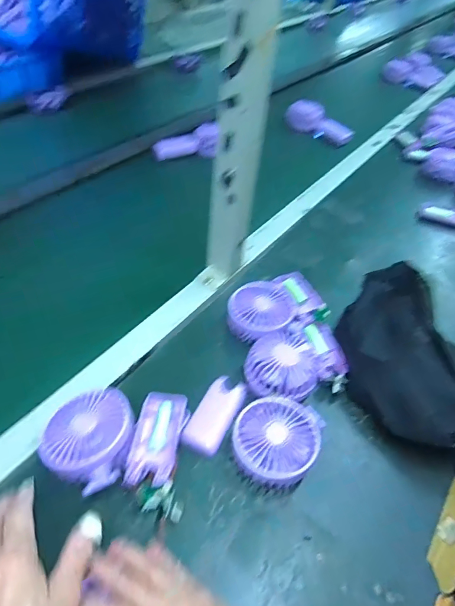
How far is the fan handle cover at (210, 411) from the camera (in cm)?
47.7
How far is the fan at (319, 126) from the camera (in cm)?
110.1
